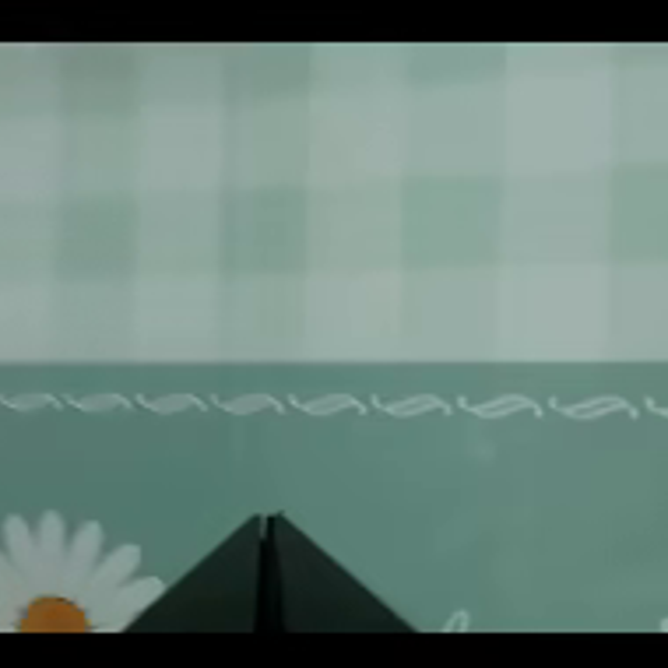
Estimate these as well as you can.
Q: Quick one: depth of point (x=539, y=258)? Round it. Use a full sentence.
A: Measured from the camera, point (x=539, y=258) is 34 centimeters away.
Q: Quick one: depth of point (x=339, y=360)? Round it. Use a full sentence.
A: Measured from the camera, point (x=339, y=360) is 36 centimeters away.
Q: Quick one: depth of point (x=159, y=135)? Round it. Use a full sentence.
A: Measured from the camera, point (x=159, y=135) is 37 centimeters away.
Q: Quick one: depth of point (x=595, y=219)? Round it. Use a full sentence.
A: Measured from the camera, point (x=595, y=219) is 34 centimeters away.
Q: Quick one: depth of point (x=230, y=462)? Round it. Use a full sentence.
A: Measured from the camera, point (x=230, y=462) is 36 centimeters away.
Q: Quick one: depth of point (x=61, y=377)? Round it. Use a full sentence.
A: Measured from the camera, point (x=61, y=377) is 37 centimeters away.
Q: How far does point (x=293, y=293) sit from point (x=339, y=360)? Round it. Use a full sentence.
A: The distance separating point (x=339, y=360) and point (x=293, y=293) is roughly 4 centimeters.
